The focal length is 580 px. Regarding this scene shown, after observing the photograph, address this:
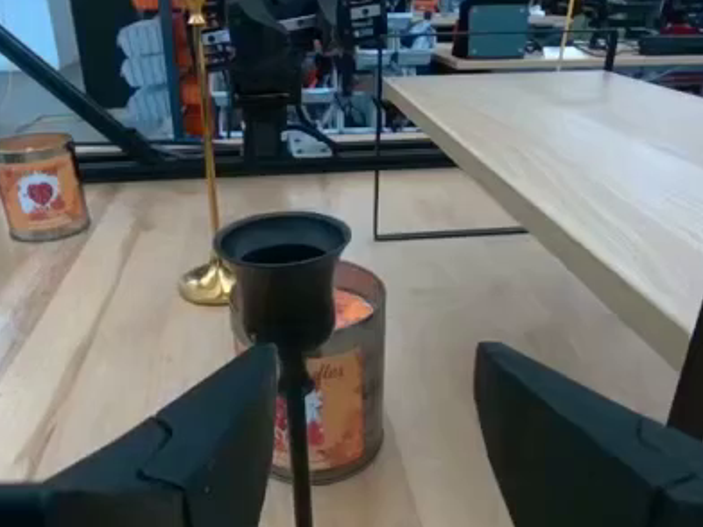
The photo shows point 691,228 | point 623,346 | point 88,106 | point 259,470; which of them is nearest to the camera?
point 259,470

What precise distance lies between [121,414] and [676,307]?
28.8cm

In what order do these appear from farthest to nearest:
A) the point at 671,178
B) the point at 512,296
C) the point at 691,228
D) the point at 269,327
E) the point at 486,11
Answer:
the point at 486,11 > the point at 512,296 > the point at 671,178 > the point at 691,228 > the point at 269,327

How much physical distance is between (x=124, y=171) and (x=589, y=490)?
717mm

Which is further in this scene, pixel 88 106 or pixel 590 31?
pixel 590 31

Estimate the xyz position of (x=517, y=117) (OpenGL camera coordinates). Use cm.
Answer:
(9.8, 8.7, -35.2)

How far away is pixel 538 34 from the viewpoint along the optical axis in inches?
104.70

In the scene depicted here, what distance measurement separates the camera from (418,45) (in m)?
2.242

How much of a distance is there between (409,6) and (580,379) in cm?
212.9

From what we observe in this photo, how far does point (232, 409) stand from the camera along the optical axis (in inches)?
3.00

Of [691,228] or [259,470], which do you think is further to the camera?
[691,228]

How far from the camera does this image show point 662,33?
254.9 centimetres

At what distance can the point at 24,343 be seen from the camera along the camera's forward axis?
15.43 inches

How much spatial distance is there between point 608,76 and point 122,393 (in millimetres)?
444

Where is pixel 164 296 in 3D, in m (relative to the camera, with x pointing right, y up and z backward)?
(-0.149, -0.026, -0.451)

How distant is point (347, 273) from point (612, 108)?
0.210 metres

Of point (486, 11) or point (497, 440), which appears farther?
point (486, 11)

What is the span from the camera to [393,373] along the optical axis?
0.368 m

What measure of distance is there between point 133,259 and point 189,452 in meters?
0.481

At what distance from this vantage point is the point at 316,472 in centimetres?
28.5

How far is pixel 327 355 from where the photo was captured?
25.6 centimetres

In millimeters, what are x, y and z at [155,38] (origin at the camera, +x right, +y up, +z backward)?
(-897, 1024, -2596)

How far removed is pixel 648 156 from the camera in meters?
0.281
